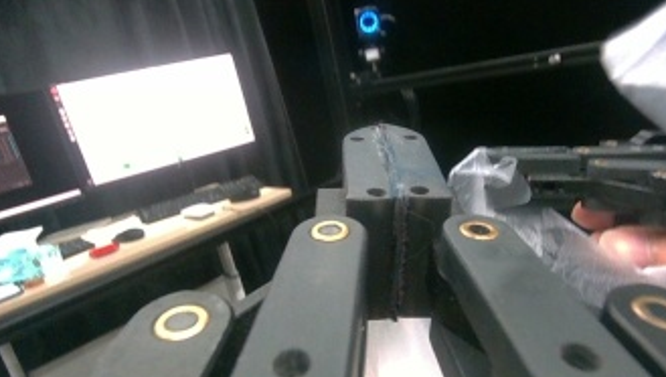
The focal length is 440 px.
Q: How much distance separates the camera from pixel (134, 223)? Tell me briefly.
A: It's roughly 1.429 m from the lens.
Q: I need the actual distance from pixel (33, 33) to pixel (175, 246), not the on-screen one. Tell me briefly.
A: 1.095 m or so.
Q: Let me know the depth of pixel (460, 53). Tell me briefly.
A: That's 1.188 m.
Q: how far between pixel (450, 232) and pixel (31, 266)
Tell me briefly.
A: Around 1.305 m, point to point.
